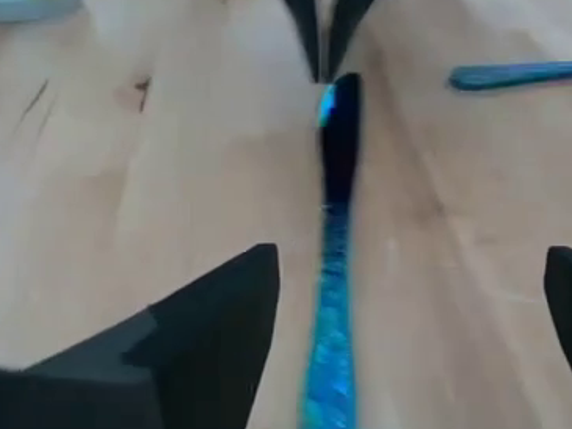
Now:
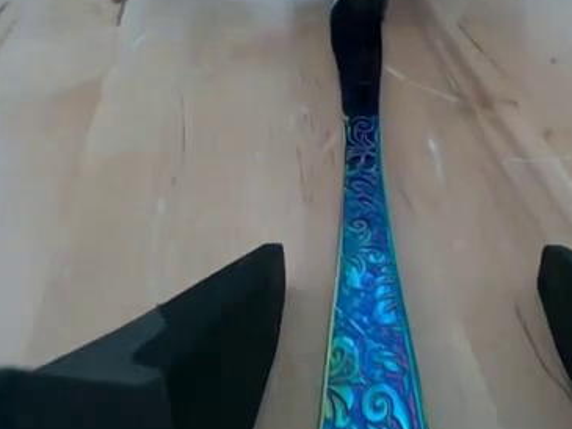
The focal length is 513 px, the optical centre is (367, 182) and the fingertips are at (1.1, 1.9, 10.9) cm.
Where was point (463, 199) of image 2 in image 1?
[409, 295]
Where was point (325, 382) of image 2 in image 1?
out of view
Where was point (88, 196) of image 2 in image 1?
[119, 272]
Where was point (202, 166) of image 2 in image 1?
[209, 253]
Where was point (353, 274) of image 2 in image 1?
[321, 350]
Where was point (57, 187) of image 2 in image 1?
[94, 261]
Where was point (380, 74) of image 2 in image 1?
[353, 171]
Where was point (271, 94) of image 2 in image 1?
[267, 191]
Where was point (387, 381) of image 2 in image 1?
out of view
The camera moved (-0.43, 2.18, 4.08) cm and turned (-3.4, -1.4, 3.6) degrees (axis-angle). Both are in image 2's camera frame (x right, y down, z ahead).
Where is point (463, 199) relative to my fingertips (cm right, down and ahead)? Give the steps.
Same point in image 1: (409, 295)
Lens distortion: small
Corrected for the turn = (409, 295) rotated by (3.4, 1.4, -3.6) degrees = (427, 260)
Parallax in y = 260 - 199 = 61 px
Pixels from centre = 260 - 182 = 78 px
Depth = (focal length * move down - pixels from centre * move ahead) / parallax = (513 * 2.18 - 78 * 4.08) / 61 = (1118.34 - 318.24) / 61 = 800.1 / 61 = 13.1 cm
Right of the camera = (x - centre x) * depth / focal length = (463 - 367) * 13.1 / 513 = 2.5 cm
Down from the camera = (y - centre y) * depth / focal length = (199 - 182) * 13.1 / 513 = 0.4 cm
From the fingertips = (right, down, depth) - fingertips = (2.5, 0.4, 13.1) - (1.1, 1.9, 10.9) = (1.4, -1.5, 2.2) cm
If I closed now, would that point be between the fingertips? no
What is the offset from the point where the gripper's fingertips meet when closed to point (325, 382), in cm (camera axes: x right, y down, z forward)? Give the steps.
Same point in image 1: out of view, so can't triangulate
Depth ~ 9.4 cm
Right of the camera = (x - centre x) * depth / focal length = (325 - 367) * 9.4 / 513 = -0.8 cm
Down from the camera = (y - centre y) * depth / focal length = (382 - 182) * 9.4 / 513 = 3.7 cm
From the fingertips = (right, down, depth) - fingertips = (-0.8, 3.7, 9.4) - (1.1, 1.9, 10.9) = (-1.9, 1.8, -1.5) cm
If I closed now, would that point be between the fingertips? maybe
